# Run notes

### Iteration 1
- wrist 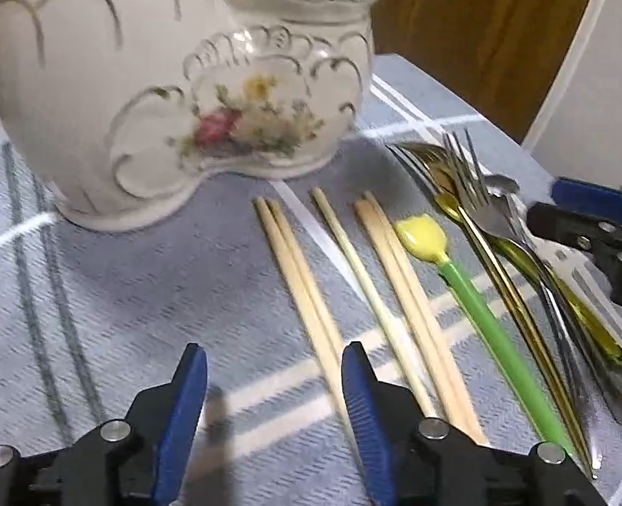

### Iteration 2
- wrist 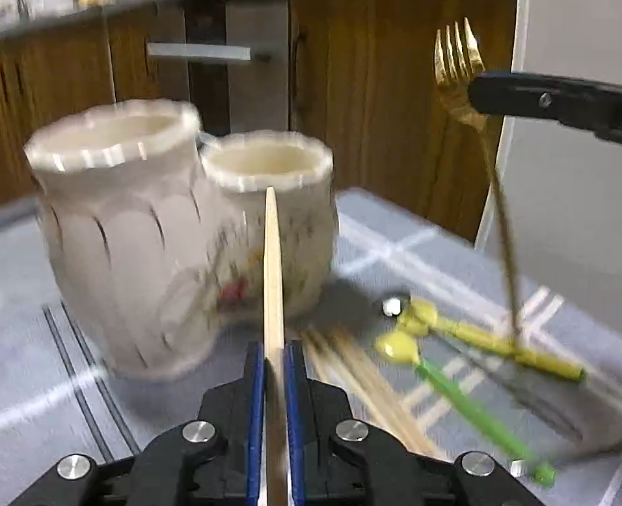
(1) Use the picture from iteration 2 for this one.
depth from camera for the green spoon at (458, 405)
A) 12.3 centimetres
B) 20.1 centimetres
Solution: B
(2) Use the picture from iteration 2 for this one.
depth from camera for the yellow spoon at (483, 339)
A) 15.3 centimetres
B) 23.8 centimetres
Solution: B

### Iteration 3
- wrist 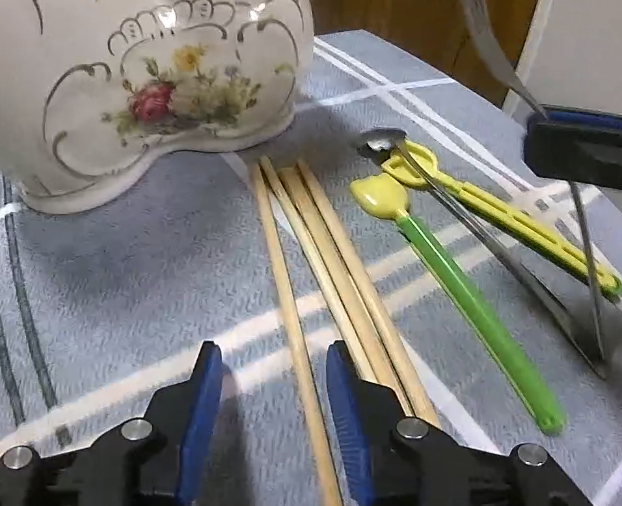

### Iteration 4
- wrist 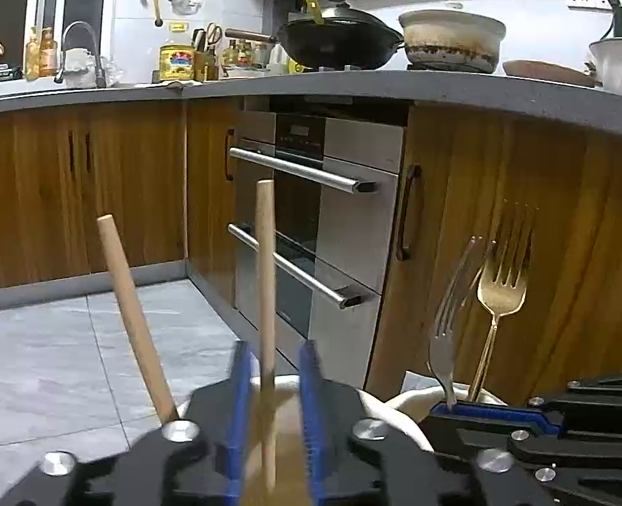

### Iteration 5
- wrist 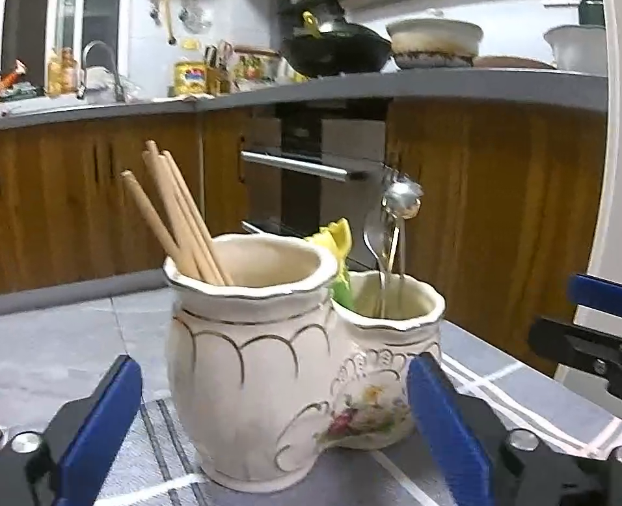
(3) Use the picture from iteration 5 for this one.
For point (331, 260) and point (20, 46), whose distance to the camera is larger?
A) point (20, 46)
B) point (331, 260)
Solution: A
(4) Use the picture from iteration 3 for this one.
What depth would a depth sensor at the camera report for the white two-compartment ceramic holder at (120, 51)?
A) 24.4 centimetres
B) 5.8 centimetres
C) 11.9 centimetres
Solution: C
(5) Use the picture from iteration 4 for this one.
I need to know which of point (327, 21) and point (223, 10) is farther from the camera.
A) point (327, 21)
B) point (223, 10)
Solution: B
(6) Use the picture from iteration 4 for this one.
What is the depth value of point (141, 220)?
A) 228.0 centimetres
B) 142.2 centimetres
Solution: B
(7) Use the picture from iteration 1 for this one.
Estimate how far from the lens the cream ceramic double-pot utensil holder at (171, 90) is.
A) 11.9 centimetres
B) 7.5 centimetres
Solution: A
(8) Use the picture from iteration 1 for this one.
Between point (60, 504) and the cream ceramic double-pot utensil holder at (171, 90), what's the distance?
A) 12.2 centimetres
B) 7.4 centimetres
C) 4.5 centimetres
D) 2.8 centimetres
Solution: A
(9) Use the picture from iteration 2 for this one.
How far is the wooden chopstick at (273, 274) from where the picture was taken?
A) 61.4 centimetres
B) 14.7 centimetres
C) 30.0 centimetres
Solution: B
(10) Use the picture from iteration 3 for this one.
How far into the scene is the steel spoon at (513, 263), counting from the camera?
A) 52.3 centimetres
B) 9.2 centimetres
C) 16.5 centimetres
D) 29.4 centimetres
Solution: C
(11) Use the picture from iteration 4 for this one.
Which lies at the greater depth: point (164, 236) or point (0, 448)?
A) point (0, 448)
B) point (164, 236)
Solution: B
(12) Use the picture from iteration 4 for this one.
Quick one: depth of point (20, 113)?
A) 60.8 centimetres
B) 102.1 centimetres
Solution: B
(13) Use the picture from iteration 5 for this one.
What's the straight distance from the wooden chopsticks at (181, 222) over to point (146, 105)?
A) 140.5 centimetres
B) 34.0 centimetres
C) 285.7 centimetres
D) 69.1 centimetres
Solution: A
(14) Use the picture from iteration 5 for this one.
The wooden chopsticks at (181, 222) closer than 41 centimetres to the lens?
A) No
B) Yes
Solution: B
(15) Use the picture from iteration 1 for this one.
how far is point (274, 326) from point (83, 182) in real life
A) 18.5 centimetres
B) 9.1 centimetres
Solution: B
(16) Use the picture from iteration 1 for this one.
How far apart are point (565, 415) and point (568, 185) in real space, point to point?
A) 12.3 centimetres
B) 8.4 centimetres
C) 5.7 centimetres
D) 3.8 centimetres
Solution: A
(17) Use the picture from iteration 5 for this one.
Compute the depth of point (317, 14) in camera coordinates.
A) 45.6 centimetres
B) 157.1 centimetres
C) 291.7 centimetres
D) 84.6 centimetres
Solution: B
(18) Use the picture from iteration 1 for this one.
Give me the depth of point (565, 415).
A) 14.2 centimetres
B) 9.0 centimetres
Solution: A
